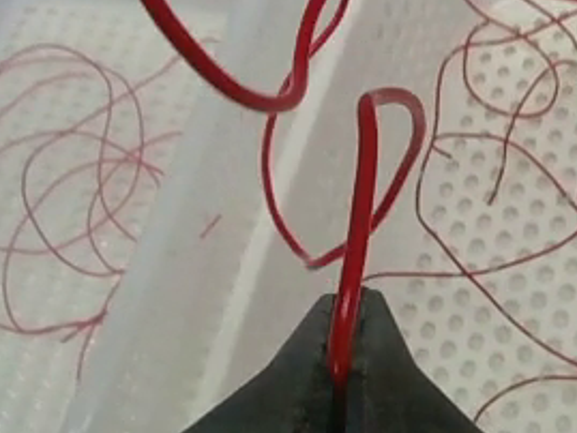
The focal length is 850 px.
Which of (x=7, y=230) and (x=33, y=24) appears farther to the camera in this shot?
(x=33, y=24)

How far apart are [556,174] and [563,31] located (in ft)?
0.244

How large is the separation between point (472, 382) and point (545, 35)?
0.169 metres

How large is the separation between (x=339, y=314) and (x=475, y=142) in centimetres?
27.3

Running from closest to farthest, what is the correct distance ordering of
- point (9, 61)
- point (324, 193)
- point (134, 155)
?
1. point (324, 193)
2. point (134, 155)
3. point (9, 61)

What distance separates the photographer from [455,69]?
1.316 ft

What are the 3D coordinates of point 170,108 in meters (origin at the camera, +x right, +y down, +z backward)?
(-0.060, -0.057, -0.450)

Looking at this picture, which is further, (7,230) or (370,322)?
(7,230)

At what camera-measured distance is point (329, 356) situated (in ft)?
0.359

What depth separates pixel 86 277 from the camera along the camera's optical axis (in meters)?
0.427

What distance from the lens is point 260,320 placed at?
1.022 feet

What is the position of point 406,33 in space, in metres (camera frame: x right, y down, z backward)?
(0.052, -0.081, -0.368)

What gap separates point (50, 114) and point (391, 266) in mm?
216

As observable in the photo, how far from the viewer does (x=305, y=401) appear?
0.094m

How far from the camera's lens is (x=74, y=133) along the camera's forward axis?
18.30 inches

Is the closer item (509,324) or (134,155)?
(509,324)

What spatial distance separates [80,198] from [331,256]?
0.161m

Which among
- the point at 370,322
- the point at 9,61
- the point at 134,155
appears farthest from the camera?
the point at 9,61

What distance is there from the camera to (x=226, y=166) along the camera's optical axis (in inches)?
13.27

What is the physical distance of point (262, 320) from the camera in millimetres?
313

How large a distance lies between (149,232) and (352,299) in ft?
0.596

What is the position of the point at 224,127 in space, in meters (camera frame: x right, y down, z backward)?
(-0.024, -0.034, -0.324)

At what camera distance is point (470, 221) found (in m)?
0.371
